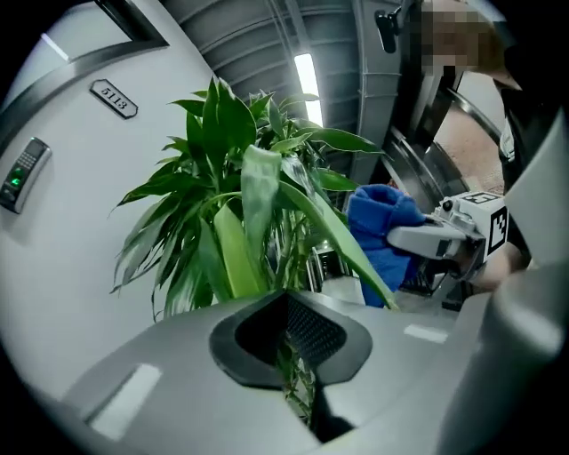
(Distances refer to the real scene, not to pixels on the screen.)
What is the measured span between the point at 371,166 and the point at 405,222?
10.938ft

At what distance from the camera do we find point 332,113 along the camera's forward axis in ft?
5.732

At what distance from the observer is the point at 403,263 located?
0.115 meters

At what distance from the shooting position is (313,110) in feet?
4.833

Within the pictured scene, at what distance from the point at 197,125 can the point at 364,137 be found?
8.422ft

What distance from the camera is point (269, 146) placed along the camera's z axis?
1.048 ft

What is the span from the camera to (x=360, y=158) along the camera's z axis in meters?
2.336

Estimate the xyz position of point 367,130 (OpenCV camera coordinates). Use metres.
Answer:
(1.366, -1.523, 1.684)

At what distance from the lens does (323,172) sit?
35.7cm

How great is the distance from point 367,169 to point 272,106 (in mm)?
3182

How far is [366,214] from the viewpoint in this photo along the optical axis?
0.412 feet

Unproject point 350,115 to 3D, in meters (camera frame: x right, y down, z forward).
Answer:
(1.158, -1.856, 1.772)

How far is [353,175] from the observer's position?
9.222 feet

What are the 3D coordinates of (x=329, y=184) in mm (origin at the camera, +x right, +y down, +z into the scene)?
(132, -113, 360)

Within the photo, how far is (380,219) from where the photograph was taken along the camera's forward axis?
0.383 ft
